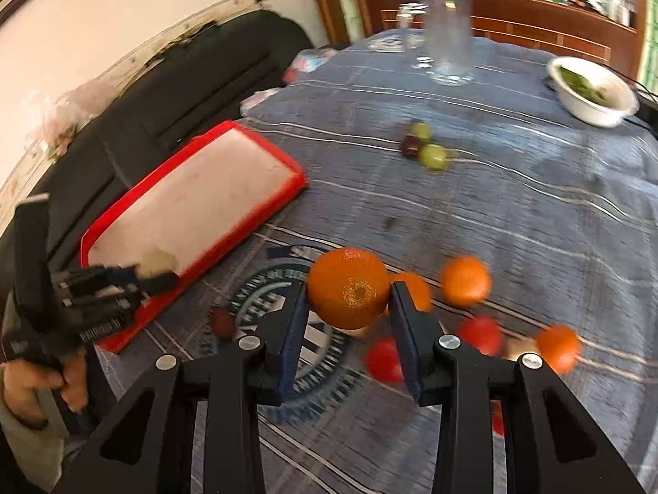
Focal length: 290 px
### width check, the orange @ x=348, y=282 vs 2 centimetres: is it wider
Yep

### Q: distance between the orange @ x=348, y=282 and the red tomato @ x=384, y=363 (centimeters)? Use a full sentence.
The orange @ x=348, y=282 and the red tomato @ x=384, y=363 are 8.5 centimetres apart.

### The orange @ x=348, y=282 — depth (centimeters)? Use a full sentence.
The orange @ x=348, y=282 appears at a camera distance of 10.8 centimetres.

